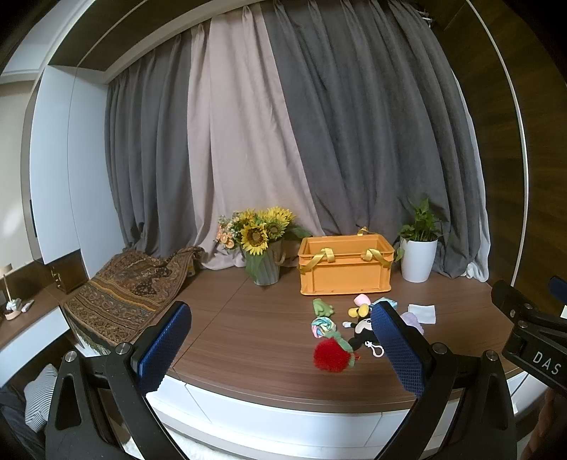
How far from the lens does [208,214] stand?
92.4cm

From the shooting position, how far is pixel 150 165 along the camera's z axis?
2.814 ft

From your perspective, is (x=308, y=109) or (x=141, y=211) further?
(x=141, y=211)

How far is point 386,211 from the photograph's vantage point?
71.0 centimetres

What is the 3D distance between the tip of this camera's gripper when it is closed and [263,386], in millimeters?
337

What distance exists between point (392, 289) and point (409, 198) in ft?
1.149

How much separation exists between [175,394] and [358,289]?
0.626 metres

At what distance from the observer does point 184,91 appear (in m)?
0.744

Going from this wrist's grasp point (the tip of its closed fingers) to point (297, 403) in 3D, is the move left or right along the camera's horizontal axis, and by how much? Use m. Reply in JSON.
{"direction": "right", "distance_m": 0.032}

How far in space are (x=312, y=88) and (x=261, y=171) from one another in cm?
38.0

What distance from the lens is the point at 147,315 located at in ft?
1.989

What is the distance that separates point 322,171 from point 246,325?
1.889ft

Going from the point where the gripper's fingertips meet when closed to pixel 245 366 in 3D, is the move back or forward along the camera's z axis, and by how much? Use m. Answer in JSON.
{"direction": "forward", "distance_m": 0.280}

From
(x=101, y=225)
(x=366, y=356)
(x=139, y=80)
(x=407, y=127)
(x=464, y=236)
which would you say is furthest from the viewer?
(x=101, y=225)

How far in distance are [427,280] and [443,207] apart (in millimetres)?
266

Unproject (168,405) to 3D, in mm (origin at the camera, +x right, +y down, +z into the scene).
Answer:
(-357, 526, 475)

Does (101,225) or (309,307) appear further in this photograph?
(101,225)

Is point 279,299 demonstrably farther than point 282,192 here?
No

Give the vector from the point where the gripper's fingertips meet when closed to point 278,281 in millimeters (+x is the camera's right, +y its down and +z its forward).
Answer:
(-7, 115, 665)

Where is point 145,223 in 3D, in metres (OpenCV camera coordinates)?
(-0.698, -0.087, 0.966)

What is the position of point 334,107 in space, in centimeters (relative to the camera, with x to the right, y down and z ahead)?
(19.0, -46.8, 64.6)

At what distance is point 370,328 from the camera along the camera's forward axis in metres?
0.416

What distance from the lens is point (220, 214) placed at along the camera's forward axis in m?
0.907

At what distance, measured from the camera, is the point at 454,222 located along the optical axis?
58.9 centimetres

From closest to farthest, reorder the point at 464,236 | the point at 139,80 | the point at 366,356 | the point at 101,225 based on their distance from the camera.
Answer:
the point at 366,356
the point at 464,236
the point at 139,80
the point at 101,225

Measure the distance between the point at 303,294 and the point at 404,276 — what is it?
0.369 meters

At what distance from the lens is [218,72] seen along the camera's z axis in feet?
2.211
